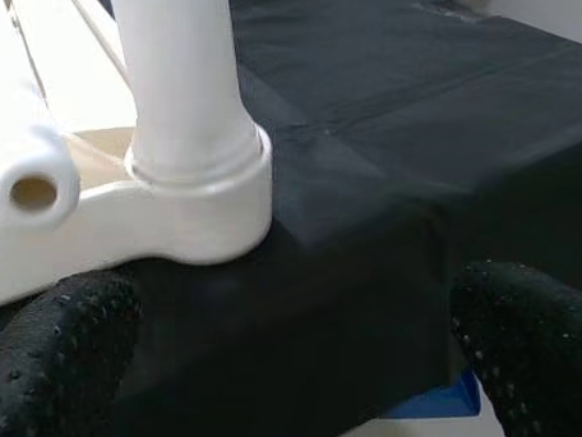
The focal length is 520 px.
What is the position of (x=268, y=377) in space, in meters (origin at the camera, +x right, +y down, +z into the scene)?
(-0.010, 0.066, 0.209)

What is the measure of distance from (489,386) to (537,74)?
29.7cm

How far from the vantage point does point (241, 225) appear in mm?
211

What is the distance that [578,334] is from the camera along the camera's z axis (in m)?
0.072

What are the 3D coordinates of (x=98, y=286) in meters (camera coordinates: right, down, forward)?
(-0.033, 0.012, 0.085)

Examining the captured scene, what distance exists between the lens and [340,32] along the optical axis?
40.3 centimetres

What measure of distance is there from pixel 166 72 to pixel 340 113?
140 millimetres

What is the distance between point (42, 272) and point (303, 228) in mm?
108

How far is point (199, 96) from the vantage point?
0.186 m

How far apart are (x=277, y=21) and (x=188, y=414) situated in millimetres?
335

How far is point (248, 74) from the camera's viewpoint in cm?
34.6

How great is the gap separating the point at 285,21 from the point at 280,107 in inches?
6.14

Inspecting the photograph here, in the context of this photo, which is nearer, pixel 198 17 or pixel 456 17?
pixel 198 17

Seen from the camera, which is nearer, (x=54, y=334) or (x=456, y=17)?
(x=54, y=334)

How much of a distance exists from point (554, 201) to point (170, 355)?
0.629 feet

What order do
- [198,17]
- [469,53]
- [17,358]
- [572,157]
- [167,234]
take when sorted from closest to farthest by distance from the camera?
1. [17,358]
2. [198,17]
3. [167,234]
4. [572,157]
5. [469,53]

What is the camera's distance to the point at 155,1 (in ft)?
0.534

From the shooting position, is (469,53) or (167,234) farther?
(469,53)

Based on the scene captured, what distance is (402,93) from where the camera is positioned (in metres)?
0.315

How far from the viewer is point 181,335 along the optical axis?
0.188m

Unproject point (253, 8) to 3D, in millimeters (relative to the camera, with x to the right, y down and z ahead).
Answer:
(-34, -184, 453)

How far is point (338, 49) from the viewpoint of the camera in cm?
37.4

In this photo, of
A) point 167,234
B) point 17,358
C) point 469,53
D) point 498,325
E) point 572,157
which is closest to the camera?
point 17,358
